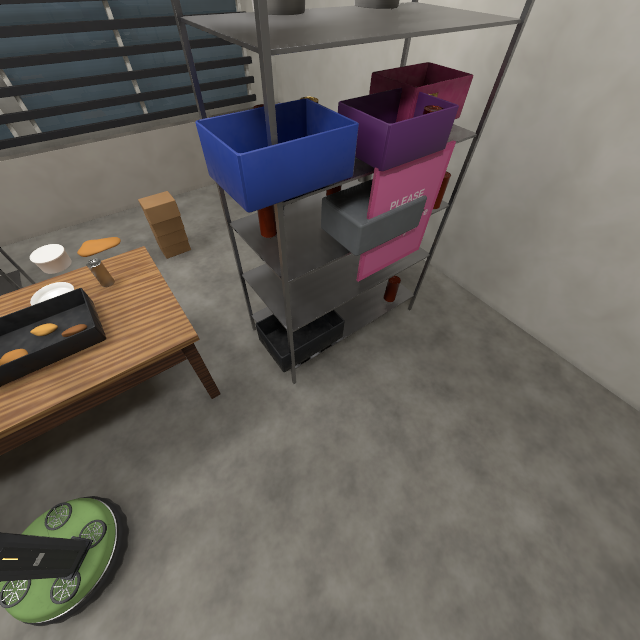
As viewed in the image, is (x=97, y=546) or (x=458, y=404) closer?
(x=97, y=546)

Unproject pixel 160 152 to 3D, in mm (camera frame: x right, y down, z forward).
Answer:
(-2089, -2194, 3946)

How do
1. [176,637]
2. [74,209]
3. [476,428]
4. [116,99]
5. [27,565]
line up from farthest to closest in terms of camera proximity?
[74,209], [116,99], [476,428], [176,637], [27,565]

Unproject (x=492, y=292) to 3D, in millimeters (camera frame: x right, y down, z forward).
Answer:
(1769, -282, 3090)

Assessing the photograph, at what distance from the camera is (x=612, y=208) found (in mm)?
2057

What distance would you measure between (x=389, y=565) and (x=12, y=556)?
1.87m

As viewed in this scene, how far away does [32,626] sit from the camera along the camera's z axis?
1635 mm

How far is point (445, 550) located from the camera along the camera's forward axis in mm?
1886

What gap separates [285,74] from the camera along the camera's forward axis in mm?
4138

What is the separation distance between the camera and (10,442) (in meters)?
1.53

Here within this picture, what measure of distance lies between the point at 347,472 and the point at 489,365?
1612 mm

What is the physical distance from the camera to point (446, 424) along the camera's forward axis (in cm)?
238.5

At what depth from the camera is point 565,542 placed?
6.322 ft

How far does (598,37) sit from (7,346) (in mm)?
3879

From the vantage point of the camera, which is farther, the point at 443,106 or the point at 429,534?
the point at 429,534

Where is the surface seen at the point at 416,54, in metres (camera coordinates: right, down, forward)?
(0.843, -2.320, 2.633)

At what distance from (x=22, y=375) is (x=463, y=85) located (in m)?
2.95

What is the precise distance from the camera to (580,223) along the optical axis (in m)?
2.24

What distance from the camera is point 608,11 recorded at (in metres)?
1.70

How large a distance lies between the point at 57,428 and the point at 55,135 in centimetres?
306.9

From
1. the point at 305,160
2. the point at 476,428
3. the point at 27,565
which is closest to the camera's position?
the point at 305,160

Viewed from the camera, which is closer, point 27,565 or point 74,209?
point 27,565

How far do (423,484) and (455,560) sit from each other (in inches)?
16.96
